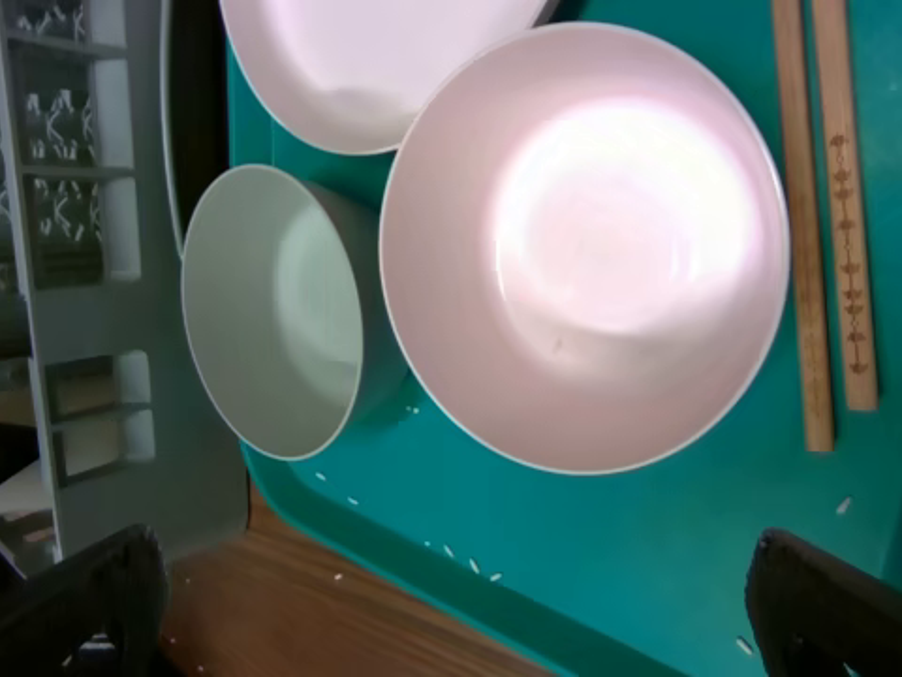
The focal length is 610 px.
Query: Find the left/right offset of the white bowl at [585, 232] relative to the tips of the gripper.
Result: For the white bowl at [585, 232]: 1.7 in right.
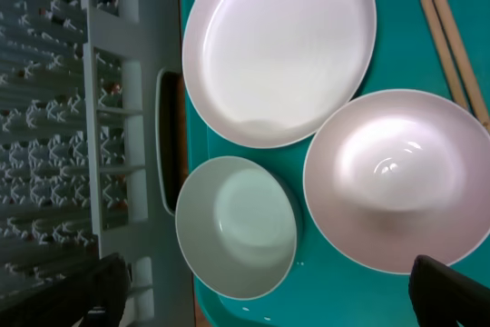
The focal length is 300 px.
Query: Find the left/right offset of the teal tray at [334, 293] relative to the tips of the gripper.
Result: For the teal tray at [334, 293]: 2.3 in right.
